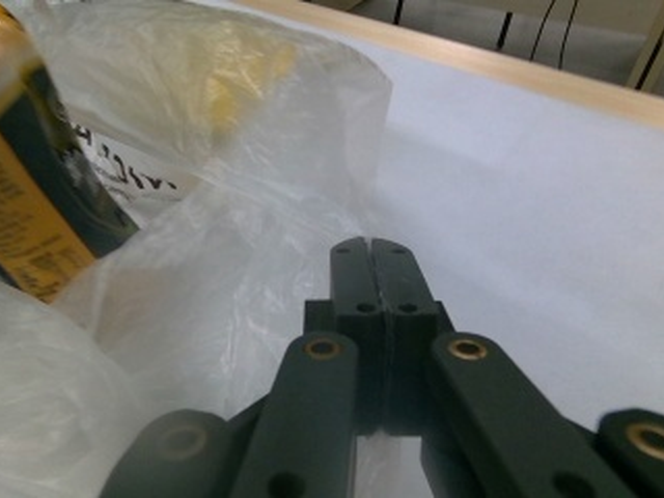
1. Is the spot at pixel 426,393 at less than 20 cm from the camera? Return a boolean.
true
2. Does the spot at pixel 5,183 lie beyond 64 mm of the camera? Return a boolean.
true
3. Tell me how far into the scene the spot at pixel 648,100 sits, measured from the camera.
30.8 cm
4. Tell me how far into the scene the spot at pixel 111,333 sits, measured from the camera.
14.3 cm
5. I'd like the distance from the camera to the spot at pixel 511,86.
30.1 cm
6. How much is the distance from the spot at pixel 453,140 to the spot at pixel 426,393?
21.4 cm
